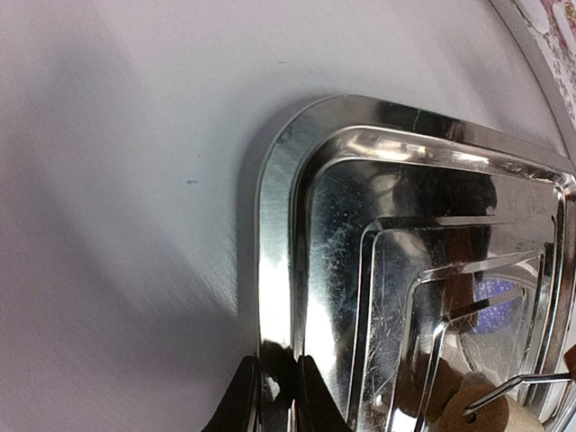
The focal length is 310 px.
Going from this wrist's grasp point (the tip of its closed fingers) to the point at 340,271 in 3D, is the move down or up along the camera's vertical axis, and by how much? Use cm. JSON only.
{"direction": "up", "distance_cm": 3.1}

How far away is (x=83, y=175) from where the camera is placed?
0.079 m

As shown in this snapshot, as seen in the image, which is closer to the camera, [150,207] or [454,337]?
[150,207]

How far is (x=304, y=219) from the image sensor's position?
10.0 cm

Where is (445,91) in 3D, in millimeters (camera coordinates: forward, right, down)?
(119, 76, -54)

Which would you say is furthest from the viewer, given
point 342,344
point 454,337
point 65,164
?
point 454,337

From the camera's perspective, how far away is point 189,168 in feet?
0.289

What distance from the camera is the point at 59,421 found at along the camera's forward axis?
0.241 feet

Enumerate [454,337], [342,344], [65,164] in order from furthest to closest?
[454,337] → [342,344] → [65,164]

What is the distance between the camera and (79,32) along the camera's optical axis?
0.075 meters

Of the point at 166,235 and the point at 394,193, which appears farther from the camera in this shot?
the point at 394,193

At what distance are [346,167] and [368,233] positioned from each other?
0.025 metres

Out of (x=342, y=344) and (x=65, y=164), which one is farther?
(x=342, y=344)

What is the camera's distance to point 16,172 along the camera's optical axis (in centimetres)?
7.1

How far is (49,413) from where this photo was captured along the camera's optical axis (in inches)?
2.85

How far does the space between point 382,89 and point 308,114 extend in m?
0.037

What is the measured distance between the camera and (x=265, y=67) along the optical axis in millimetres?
95

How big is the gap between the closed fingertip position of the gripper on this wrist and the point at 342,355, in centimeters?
2.4

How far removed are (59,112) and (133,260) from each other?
0.173 feet

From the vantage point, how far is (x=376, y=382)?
0.355 ft

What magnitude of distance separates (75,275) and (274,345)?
6.4cm

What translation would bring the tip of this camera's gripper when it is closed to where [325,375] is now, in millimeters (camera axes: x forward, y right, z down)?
(7, 16, 9)

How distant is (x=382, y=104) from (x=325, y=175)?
0.034 metres

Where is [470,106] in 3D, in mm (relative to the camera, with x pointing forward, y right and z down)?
(124, 93, -51)

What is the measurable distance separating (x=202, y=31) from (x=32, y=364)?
0.421 feet

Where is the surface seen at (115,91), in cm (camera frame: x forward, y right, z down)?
(8.1, -5.1, -3.7)

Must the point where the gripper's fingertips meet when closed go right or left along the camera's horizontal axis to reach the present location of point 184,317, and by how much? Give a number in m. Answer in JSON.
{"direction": "left", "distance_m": 0.030}
